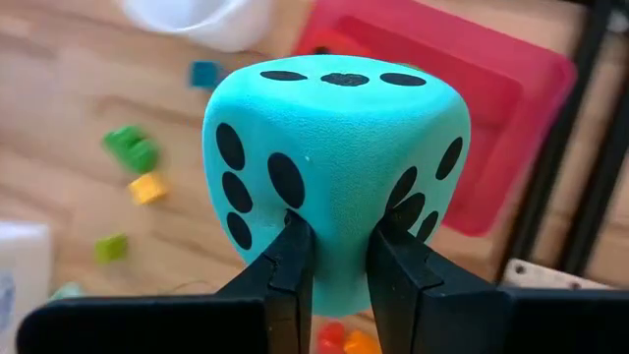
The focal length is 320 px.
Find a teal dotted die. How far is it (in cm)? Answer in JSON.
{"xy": [337, 129], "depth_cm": 8.3}
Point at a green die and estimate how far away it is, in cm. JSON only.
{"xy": [112, 246], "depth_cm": 42.9}
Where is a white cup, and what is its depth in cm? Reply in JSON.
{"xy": [223, 24], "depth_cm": 29.7}
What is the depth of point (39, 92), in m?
0.465
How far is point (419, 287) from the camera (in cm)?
6.1
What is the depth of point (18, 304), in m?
0.440
